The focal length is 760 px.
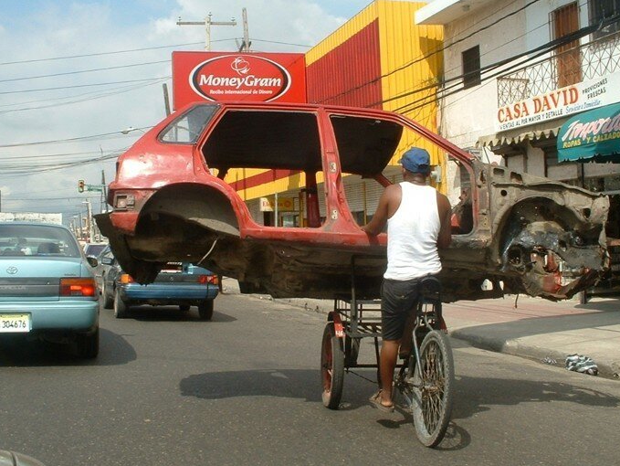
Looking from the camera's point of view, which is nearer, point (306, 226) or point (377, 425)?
point (377, 425)

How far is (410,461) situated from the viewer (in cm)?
445

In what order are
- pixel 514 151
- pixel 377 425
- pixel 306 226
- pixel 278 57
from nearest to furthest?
1. pixel 377 425
2. pixel 306 226
3. pixel 514 151
4. pixel 278 57

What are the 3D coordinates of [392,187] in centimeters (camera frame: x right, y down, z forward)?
(56, -31, 516)

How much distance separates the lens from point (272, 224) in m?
26.1

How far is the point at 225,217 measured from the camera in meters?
5.66

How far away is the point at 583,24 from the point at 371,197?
8.53 meters

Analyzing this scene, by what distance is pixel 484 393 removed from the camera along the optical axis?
21.7 ft

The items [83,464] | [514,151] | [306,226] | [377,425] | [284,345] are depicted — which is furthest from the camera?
[514,151]

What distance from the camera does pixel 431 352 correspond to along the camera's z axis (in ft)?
16.0

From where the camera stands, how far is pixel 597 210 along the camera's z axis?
18.7ft

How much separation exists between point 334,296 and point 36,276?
327 cm

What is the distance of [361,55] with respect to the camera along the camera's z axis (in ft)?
70.6

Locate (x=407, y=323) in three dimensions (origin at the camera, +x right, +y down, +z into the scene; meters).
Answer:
(0.67, 0.62, 5.22)

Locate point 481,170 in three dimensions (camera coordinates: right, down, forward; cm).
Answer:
(128, -47, 568)

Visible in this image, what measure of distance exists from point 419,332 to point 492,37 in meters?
13.8

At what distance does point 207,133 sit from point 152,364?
11.3ft

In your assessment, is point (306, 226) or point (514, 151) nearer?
point (306, 226)

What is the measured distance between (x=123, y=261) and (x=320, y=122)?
1975 millimetres

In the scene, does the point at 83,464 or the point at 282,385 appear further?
the point at 282,385

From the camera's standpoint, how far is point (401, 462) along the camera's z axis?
4433 millimetres

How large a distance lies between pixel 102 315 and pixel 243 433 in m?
10.0

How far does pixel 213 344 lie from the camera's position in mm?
10016
